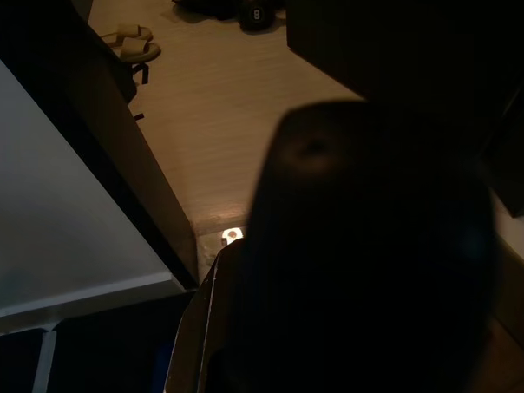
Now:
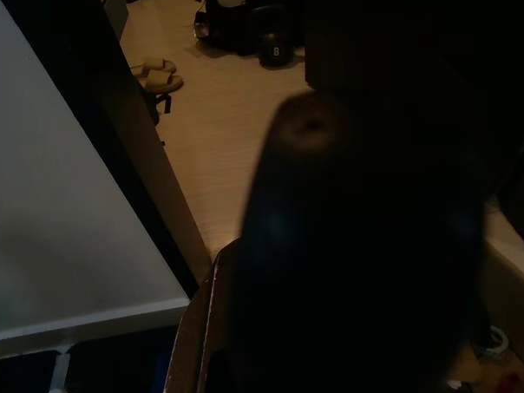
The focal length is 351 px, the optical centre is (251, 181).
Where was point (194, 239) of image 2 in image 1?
[174, 213]
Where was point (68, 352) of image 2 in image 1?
[54, 329]
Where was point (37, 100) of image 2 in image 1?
out of view
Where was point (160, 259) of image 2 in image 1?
[138, 236]
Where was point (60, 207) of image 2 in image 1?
[24, 188]
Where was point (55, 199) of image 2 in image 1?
[18, 180]
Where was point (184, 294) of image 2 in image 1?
[166, 269]
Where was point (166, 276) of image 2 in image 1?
[145, 252]
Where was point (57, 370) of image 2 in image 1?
[44, 347]
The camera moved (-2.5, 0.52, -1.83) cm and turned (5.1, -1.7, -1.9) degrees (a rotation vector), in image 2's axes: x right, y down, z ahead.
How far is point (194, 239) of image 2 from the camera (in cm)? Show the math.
Match in image 1: (174, 213)
Lens distortion: small
Corrected for the turn = (174, 213) rotated by (-5.1, 1.7, 1.9) degrees = (182, 242)
Parallax in x = 182 - 194 = -12 px
Pixels from centre = 182 - 251 = -69 px
Depth = (focal length × move right - pixels from centre × move ahead) / parallax = (351 × (-2.5) - (-69) × (-1.83)) / (-12) = (-877.5 - 126.27) / (-12) = -1003.77 / (-12) = 83.6 cm
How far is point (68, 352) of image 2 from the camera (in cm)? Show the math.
Match in image 1: (54, 329)
Lens distortion: small
Corrected for the turn = (54, 329) rotated by (-5.1, 1.7, 1.9) degrees = (54, 358)
Parallax in x = 54 - 68 = -14 px
Pixels from centre = 54 - 251 = -197 px
Depth = (focal length × move right - pixels from centre × move ahead) / parallax = (351 × (-2.5) - (-197) × (-1.83)) / (-14) = (-877.5 - 360.51) / (-14) = -1238.01 / (-14) = 88.4 cm
